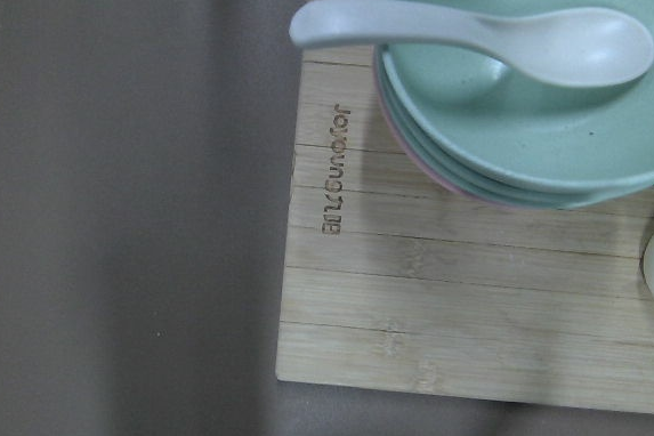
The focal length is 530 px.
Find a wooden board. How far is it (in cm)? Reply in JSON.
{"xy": [436, 291], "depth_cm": 28.9}
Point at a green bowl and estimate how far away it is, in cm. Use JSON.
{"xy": [533, 135], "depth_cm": 22.4}
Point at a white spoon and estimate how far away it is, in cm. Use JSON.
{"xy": [583, 46], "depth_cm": 21.6}
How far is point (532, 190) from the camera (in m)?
0.18
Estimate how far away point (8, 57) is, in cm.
30.1
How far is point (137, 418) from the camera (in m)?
0.31
